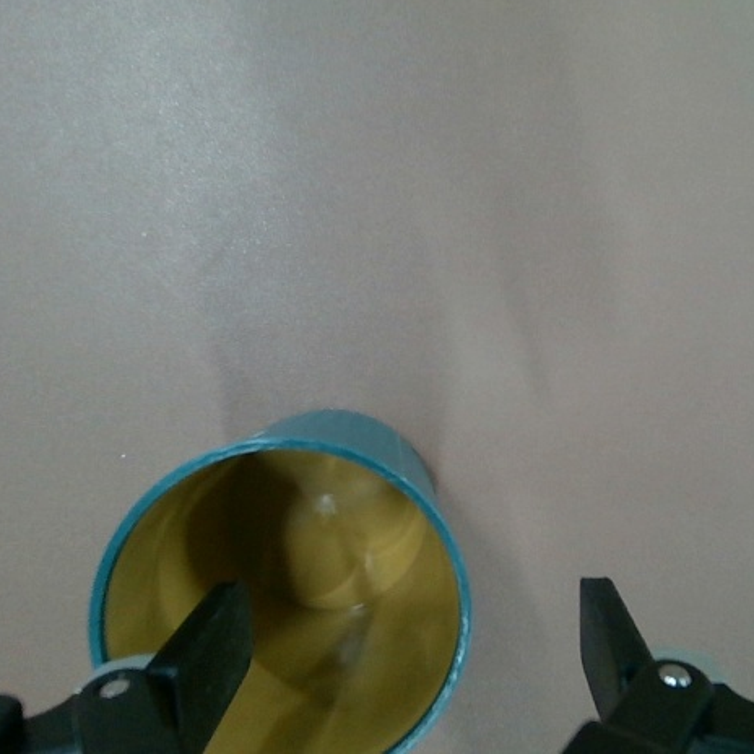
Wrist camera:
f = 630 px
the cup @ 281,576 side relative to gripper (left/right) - Left
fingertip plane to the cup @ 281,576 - 52 millimetres
